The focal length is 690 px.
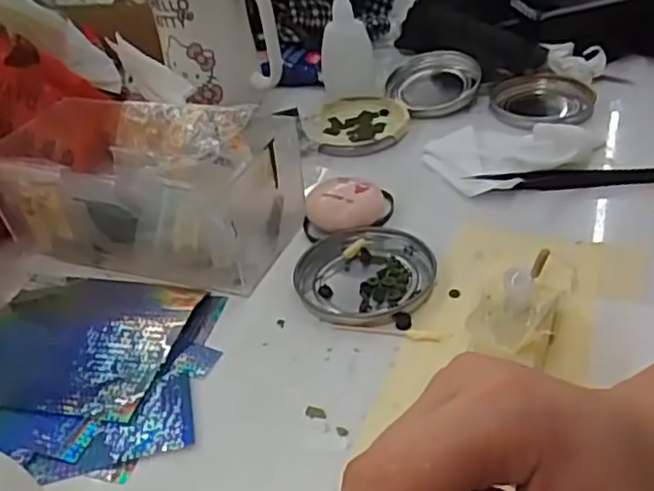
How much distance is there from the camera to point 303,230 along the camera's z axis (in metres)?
0.44

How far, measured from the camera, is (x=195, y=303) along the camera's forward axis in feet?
1.27

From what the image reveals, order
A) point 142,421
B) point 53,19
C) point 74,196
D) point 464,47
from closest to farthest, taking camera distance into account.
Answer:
point 142,421
point 74,196
point 53,19
point 464,47

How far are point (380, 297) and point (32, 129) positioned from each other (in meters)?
0.26

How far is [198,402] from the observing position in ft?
1.10

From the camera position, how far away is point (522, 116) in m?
0.52

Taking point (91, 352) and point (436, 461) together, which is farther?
point (91, 352)

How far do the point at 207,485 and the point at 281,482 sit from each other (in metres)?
0.03

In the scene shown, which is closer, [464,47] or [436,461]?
[436,461]

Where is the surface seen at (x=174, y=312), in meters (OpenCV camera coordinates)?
(-0.085, 0.038, 0.387)

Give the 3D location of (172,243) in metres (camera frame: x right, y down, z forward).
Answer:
(-0.088, -0.001, 0.400)

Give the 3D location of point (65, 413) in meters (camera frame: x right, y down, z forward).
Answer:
(-0.127, 0.082, 0.337)

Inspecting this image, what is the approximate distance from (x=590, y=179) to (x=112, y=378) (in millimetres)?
316

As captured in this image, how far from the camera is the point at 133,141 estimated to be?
459 mm

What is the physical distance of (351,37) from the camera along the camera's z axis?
22.80 inches

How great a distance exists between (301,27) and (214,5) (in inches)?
5.29

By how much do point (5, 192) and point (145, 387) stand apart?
0.543 ft

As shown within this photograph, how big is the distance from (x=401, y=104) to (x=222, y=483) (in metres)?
0.35

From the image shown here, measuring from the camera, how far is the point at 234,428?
0.32 m

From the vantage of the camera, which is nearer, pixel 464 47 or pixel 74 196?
pixel 74 196

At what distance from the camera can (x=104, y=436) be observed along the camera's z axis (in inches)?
12.78

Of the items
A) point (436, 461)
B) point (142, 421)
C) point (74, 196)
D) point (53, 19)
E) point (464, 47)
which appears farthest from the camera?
point (464, 47)

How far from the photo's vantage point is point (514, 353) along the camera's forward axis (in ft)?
0.96
